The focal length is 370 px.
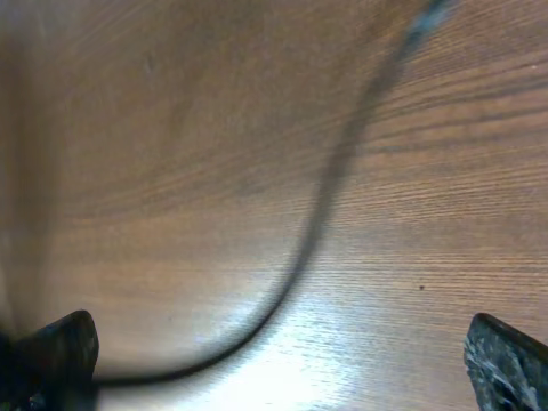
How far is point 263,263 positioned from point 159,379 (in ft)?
0.777

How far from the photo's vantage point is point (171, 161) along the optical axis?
34.4 cm

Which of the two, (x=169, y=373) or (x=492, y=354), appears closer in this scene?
(x=492, y=354)

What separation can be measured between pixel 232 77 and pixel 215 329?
22.6 centimetres

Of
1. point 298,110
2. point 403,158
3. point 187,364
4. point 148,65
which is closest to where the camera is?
point 403,158

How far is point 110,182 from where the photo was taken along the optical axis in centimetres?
41.5

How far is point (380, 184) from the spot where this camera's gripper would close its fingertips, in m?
0.155

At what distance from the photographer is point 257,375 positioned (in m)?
0.327

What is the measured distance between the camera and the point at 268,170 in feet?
0.913

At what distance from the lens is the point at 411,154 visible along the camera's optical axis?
0.699 feet

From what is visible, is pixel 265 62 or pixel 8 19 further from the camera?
pixel 8 19

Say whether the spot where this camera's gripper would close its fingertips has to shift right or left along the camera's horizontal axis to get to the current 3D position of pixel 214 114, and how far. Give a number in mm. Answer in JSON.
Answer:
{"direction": "left", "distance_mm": 50}

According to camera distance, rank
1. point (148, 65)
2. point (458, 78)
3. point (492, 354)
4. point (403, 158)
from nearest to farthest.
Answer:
point (492, 354) < point (458, 78) < point (403, 158) < point (148, 65)

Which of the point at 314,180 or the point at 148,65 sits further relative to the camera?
the point at 148,65

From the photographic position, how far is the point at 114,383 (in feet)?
1.638

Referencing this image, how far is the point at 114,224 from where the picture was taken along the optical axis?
1.399ft

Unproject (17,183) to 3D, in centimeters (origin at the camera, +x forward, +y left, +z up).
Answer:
(58.0, 39.9, 3.5)

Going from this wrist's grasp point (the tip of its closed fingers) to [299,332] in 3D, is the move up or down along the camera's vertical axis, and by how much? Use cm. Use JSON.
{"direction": "down", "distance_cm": 6.5}

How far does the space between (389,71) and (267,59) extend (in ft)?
0.296

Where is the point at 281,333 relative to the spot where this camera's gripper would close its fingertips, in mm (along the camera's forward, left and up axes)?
(206, -5, -70)

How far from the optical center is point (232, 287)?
32.6 cm

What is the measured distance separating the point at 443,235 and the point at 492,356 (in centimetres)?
13.8

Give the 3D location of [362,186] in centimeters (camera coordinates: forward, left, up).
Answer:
(23.6, -5.7, 1.2)

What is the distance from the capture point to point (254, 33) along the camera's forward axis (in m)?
0.264

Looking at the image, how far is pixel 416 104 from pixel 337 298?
0.139 m

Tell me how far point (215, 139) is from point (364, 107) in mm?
131

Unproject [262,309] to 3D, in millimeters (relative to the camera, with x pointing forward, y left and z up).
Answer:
(309, 10, -87)
